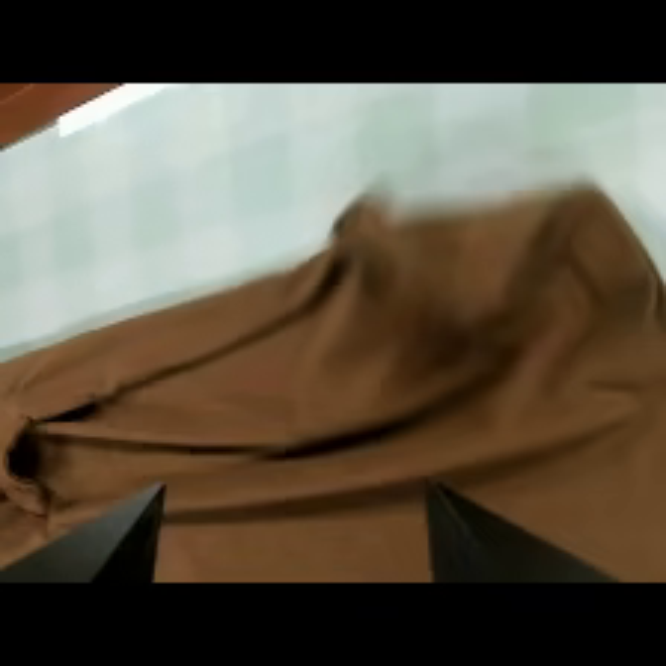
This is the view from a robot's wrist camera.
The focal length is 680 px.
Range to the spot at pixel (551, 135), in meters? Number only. 0.293
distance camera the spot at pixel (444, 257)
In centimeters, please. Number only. 31.3
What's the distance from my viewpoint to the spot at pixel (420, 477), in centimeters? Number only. 32.3
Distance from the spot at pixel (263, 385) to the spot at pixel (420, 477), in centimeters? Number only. 10.1
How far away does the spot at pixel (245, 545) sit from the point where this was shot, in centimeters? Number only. 37.8
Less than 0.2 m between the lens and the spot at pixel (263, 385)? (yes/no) no
